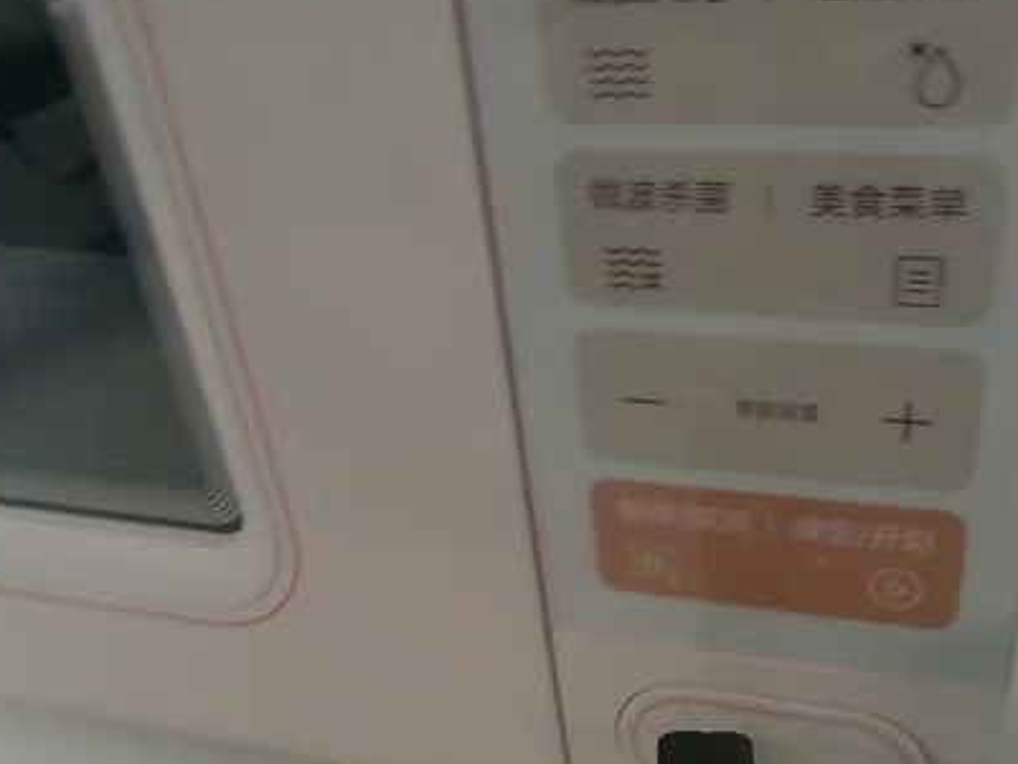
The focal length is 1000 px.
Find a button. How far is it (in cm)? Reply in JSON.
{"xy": [861, 414], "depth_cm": 14.5}
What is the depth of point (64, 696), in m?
0.240
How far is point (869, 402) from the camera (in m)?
0.143
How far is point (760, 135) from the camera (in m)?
0.128
